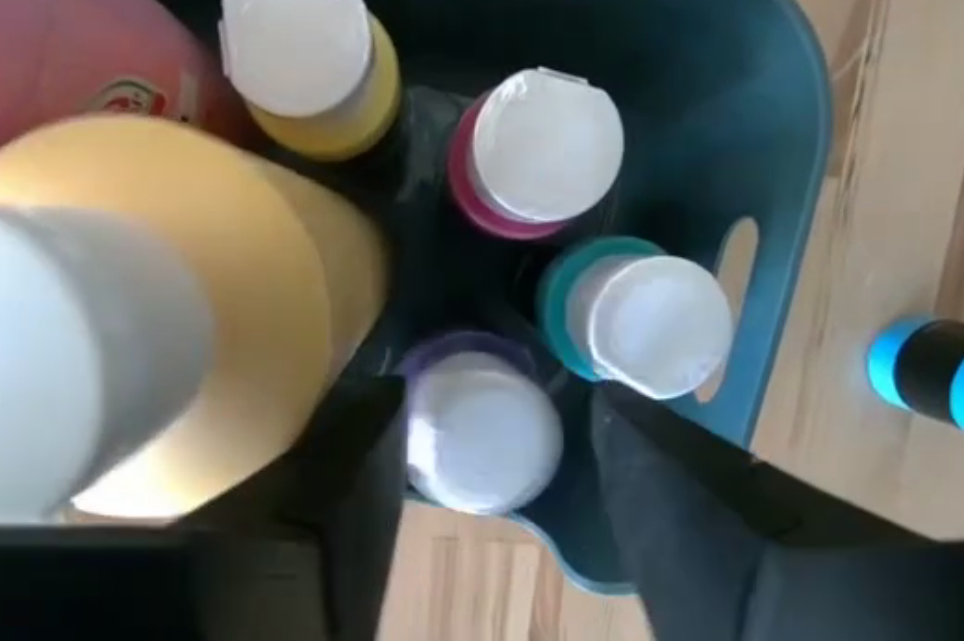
Ranked by vertical place in the image, with rank 1 nearest the top edge, which of the magenta jar at x=542, y=145 or the teal jar at x=649, y=326 has the higher-numbered rank?
Options: the magenta jar | the teal jar
Answer:
the teal jar
If the two were slid sideways, each keeping its distance from the camera, until they overlapped in the picture, which of the yellow squeeze bottle at x=130, y=291 or the purple jar at x=482, y=428 would be on top?
Options: the yellow squeeze bottle | the purple jar
Answer:
the yellow squeeze bottle
Would the teal jar at x=649, y=326 have to shift left in the image to move horizontally toward the yellow jar at x=297, y=49?
Options: no | yes
Answer:
yes
If you covered the half of the photo that doesn't show the yellow jar at x=297, y=49, which half would stay visible, left or right?
Options: right | left
Answer:
left
If the teal jar at x=649, y=326 slid sideways at a constant speed, which way, left or right, would get it out of the photo sooner?
Options: right | left
Answer:
right
If an editor dragged the two together until they overlapped, respecting occlusion by depth, which of the yellow squeeze bottle at x=130, y=291 or the magenta jar at x=542, y=145 would stay fully visible?
Options: the magenta jar | the yellow squeeze bottle
Answer:
the yellow squeeze bottle
